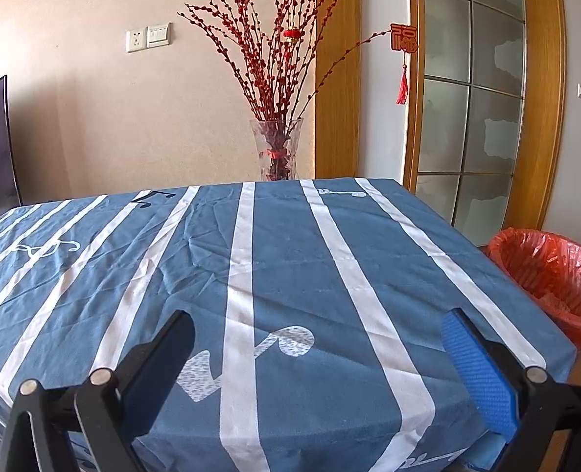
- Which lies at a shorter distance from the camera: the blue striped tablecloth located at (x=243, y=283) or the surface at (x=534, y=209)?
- The blue striped tablecloth located at (x=243, y=283).
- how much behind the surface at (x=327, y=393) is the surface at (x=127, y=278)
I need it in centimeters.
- ~14.0 cm.
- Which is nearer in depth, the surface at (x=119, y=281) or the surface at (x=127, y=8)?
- The surface at (x=119, y=281).
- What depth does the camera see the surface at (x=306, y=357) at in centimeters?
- ~24.1 cm.
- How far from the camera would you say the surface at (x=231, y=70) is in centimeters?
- ~90.0 cm.
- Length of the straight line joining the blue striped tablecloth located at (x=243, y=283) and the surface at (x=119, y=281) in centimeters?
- ~16.6 cm.
